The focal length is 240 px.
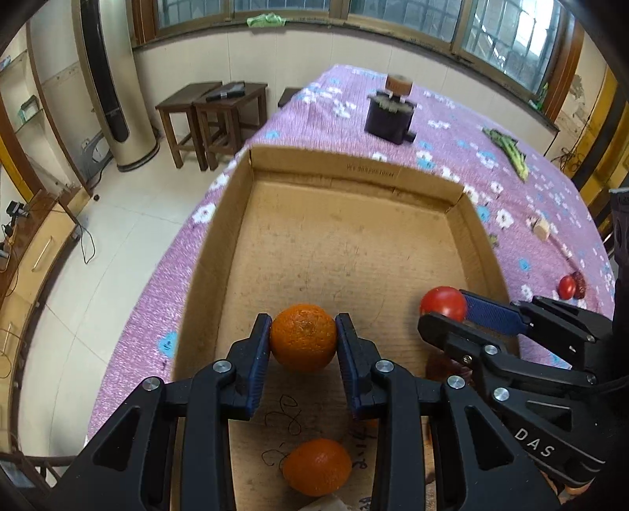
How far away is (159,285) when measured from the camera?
0.154m

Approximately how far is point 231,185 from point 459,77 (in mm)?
1334

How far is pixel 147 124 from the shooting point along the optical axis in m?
1.272

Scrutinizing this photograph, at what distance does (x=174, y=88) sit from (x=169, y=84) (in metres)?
0.052

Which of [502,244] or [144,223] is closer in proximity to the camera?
[502,244]

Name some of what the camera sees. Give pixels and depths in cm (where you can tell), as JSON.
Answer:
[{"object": "black grinder", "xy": [390, 118], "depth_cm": 24.8}, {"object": "tomato", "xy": [567, 287]}, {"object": "green vegetable", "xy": [511, 153]}, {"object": "cardboard tray", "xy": [354, 165], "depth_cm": 18.6}, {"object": "small wooden block", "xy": [541, 228]}]

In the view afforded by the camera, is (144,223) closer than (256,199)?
No

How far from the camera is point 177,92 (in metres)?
1.048

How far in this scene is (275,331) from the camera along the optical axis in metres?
0.106

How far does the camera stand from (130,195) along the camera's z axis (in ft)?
4.014

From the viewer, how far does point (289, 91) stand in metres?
1.097

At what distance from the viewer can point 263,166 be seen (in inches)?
7.42

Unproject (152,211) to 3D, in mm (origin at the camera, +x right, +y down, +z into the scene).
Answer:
(-850, -265, 1166)

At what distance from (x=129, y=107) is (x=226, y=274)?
5.604ft

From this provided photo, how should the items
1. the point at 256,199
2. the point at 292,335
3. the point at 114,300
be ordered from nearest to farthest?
the point at 292,335, the point at 256,199, the point at 114,300

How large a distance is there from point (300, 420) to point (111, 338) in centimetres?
112.5

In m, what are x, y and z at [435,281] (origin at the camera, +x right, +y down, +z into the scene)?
(0.104, 0.018, 0.170)

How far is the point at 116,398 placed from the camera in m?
0.104
